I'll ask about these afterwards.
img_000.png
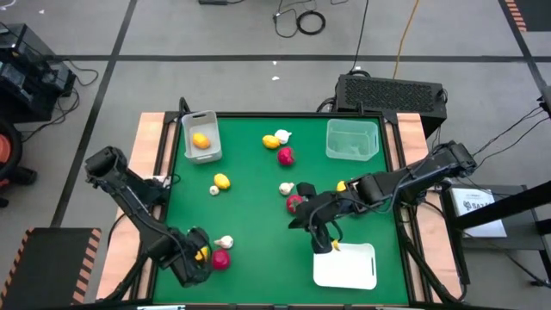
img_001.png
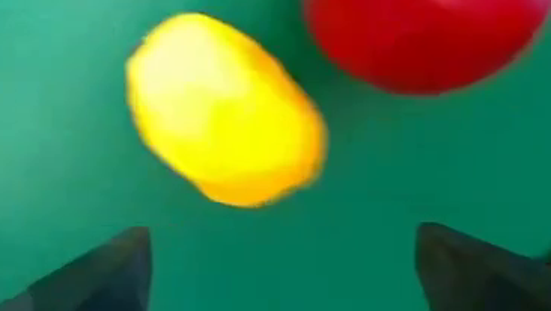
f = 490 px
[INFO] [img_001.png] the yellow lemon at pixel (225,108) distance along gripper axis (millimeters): 46
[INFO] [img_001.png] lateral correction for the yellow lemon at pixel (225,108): left
